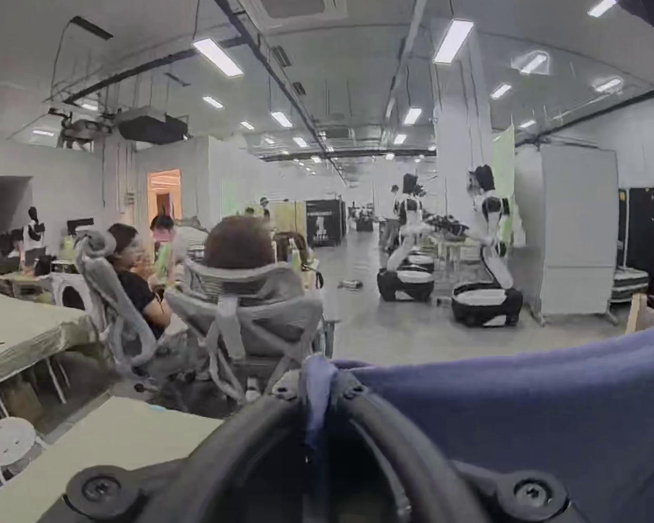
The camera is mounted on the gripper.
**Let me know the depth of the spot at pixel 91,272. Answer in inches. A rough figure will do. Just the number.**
40

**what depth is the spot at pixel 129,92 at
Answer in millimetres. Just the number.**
5239

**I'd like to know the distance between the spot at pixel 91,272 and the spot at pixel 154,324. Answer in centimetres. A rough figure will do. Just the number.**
38

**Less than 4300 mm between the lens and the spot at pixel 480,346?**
yes

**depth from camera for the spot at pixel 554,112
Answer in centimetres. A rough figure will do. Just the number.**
501

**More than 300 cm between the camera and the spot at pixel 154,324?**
no

